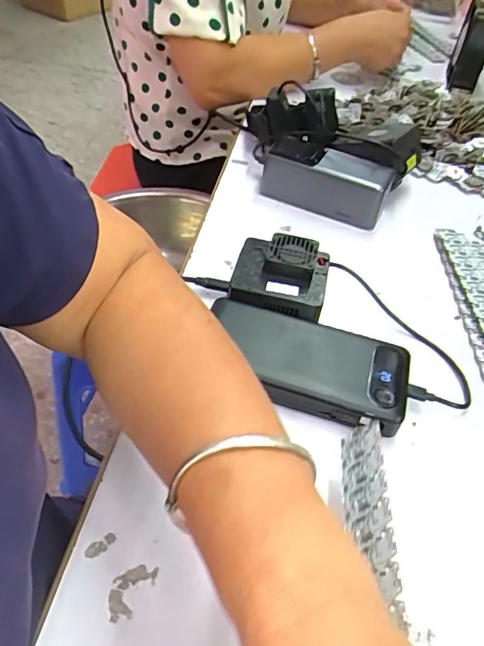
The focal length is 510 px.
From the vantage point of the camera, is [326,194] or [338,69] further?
[338,69]

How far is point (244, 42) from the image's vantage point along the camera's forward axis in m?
0.716

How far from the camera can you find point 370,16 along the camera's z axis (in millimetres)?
764

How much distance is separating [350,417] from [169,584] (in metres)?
0.157

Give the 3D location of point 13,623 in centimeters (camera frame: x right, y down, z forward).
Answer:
(-9.6, 12.6, 21.3)

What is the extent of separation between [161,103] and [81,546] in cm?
73.6

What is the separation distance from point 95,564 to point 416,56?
109.0 cm

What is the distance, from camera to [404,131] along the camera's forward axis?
0.560 meters

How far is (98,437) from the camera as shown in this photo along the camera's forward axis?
1193 mm

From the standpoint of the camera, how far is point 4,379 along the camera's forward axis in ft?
0.686

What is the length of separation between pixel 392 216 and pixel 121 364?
1.393ft

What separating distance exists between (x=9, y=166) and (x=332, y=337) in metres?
0.260

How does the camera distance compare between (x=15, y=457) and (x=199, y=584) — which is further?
(x=199, y=584)

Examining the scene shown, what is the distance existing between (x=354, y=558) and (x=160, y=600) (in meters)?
0.141

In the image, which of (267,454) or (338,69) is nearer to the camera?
(267,454)

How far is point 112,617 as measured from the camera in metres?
0.266

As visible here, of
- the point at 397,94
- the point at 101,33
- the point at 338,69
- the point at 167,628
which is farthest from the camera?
the point at 101,33

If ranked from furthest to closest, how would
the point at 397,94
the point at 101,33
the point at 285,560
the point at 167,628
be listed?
the point at 101,33 → the point at 397,94 → the point at 167,628 → the point at 285,560

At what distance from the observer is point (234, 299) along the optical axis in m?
0.405

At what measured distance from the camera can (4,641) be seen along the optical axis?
20.8cm

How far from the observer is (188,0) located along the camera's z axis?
0.649 metres

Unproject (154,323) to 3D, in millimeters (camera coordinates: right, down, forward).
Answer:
(-42, 0, 244)

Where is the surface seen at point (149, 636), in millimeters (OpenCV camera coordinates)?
(-47, 161, 260)
